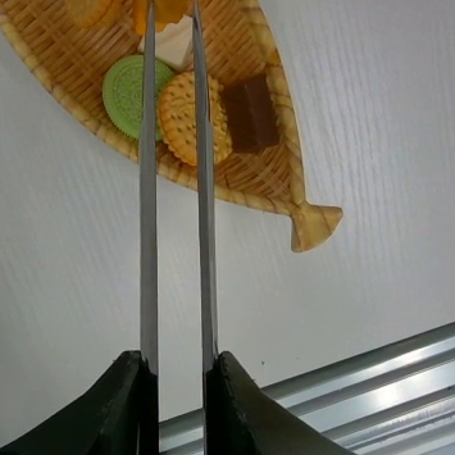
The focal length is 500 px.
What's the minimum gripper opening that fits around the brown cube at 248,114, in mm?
23 millimetres

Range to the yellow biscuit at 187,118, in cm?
25.1 centimetres

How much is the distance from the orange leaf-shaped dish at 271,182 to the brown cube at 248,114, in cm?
3.7 centimetres

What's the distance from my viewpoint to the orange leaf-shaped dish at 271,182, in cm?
26.5 centimetres

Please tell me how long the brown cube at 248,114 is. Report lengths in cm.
3.6 centimetres

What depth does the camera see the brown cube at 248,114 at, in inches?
10.1 inches

